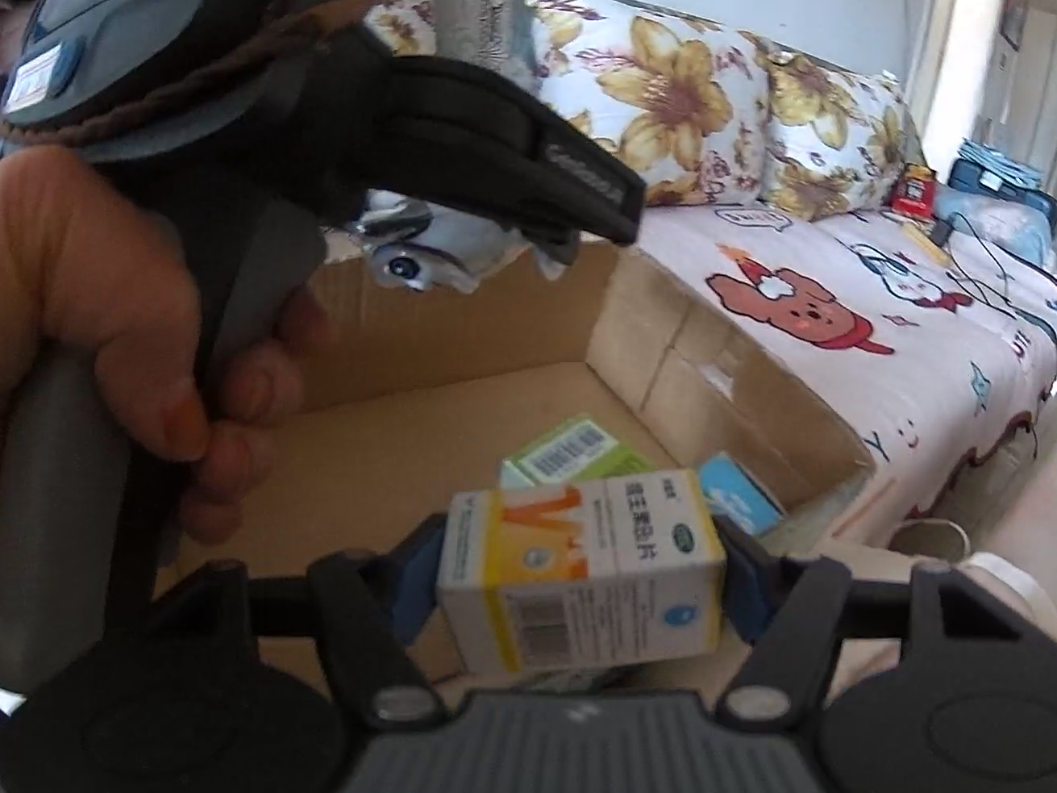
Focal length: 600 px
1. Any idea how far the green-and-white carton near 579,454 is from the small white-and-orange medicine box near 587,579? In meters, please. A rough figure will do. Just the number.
0.11
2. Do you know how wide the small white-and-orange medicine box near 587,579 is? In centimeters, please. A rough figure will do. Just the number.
5
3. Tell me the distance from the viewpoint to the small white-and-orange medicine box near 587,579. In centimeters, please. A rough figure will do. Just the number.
11
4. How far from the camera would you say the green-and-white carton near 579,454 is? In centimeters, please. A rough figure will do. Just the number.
22
